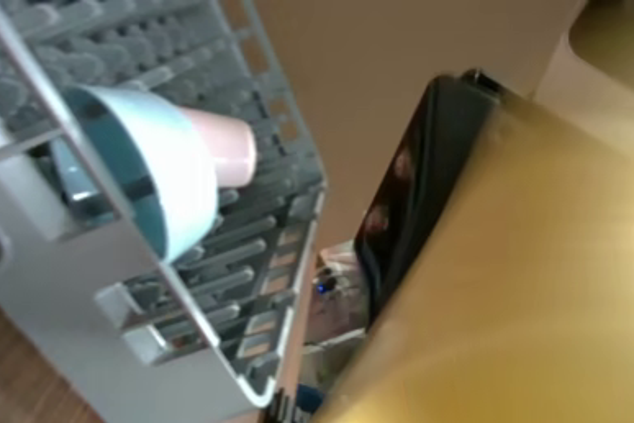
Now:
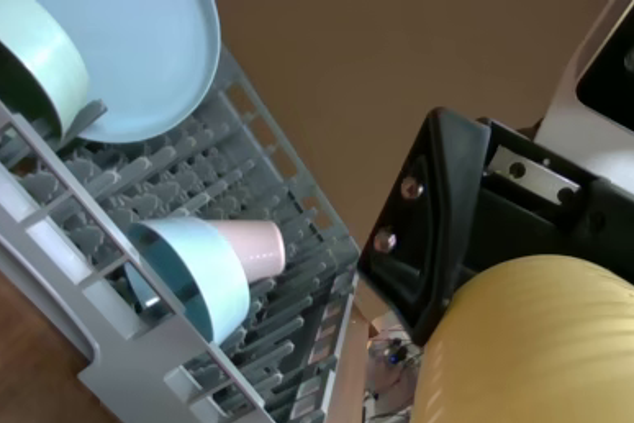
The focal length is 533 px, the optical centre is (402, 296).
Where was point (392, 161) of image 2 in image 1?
[377, 78]
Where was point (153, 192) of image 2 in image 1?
[95, 53]
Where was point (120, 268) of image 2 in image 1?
[46, 144]
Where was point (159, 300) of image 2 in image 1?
[97, 195]
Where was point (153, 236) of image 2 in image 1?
[99, 108]
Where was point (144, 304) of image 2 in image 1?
[73, 196]
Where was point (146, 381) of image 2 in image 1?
[71, 296]
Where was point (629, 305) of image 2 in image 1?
moved
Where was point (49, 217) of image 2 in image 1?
out of view
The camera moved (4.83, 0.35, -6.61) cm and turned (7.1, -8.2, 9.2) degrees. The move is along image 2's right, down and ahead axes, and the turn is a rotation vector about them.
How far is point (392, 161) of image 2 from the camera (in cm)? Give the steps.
Match in image 1: (377, 78)
Lens distortion: small
Corrected for the turn = (377, 78) rotated by (-7.1, 8.2, -9.2) degrees = (425, 152)
Parallax in x = 425 - 392 = 33 px
Pixels from centre = 425 - 402 = 23 px
Depth = (focal length × move right - pixels from centre × move ahead) / parallax = (533 × 4.83 - 23 × (-6.61)) / 33 = (2574.39 - (-152.03)) / 33 = 2726.42 / 33 = 82.6 cm
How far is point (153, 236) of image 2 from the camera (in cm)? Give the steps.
Match in image 1: (99, 108)
Lens distortion: small
Corrected for the turn = (99, 108) rotated by (-7.1, 8.2, -9.2) degrees = (182, 229)
Parallax in x = 182 - 153 = 29 px
Pixels from centre = 182 - 402 = -220 px
Depth = (focal length × move right - pixels from centre × move ahead) / parallax = (533 × 4.83 - (-220) × (-6.61)) / 29 = (2574.39 - 1454.2) / 29 = 1120.19 / 29 = 38.6 cm
